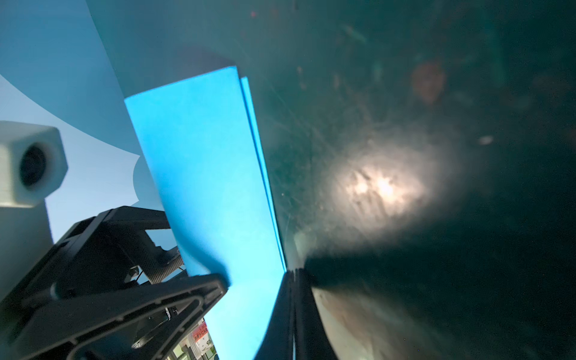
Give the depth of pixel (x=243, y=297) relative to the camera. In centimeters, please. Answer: 11.7 centimeters.
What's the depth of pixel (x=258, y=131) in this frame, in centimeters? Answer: 8.0 centimeters.
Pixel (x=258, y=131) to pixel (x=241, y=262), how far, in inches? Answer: 2.7 inches.
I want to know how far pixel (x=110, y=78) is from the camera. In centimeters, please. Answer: 49.4 centimeters.
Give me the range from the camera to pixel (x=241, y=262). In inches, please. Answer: 4.2 inches.
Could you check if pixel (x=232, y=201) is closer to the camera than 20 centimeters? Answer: Yes.
